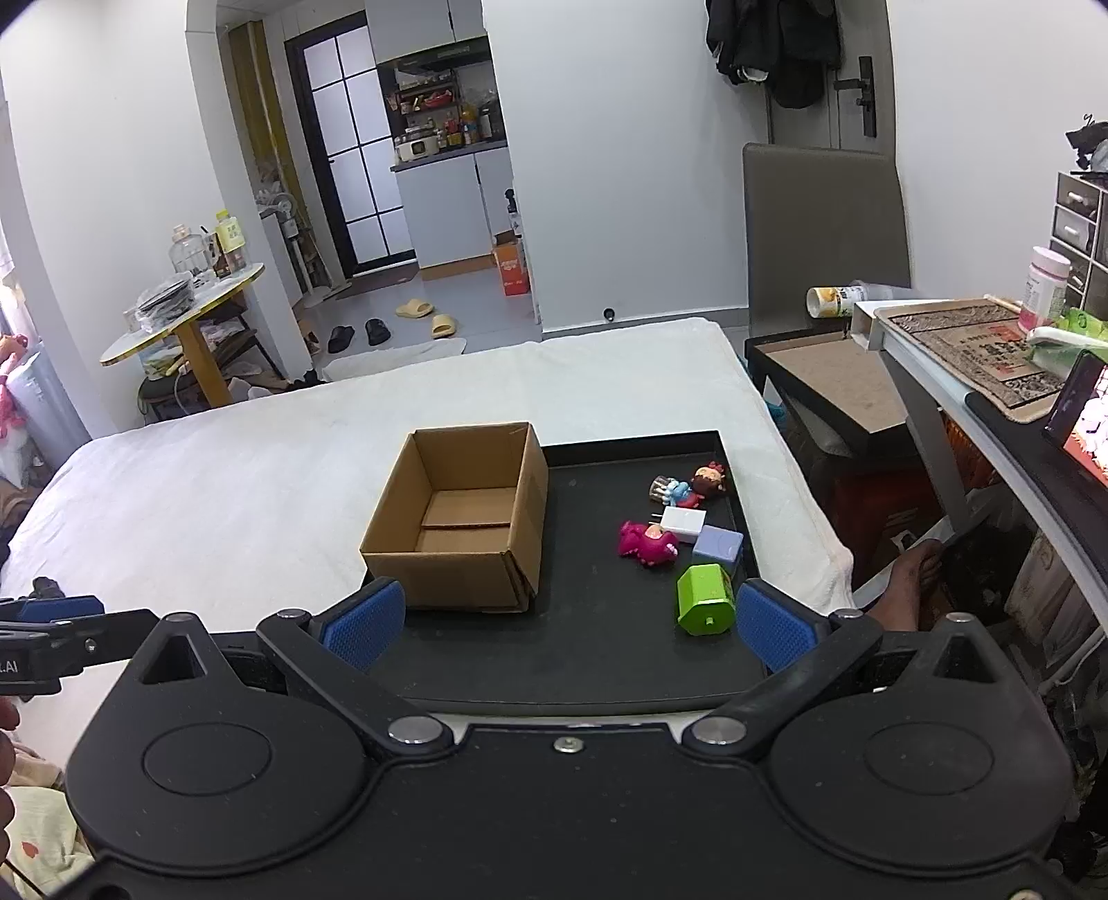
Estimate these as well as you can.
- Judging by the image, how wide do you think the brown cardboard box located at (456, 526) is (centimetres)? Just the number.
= 16.8
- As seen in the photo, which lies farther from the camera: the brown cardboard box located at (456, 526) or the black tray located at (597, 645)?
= brown cardboard box
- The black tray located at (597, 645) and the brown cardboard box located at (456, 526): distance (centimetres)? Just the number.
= 21.6
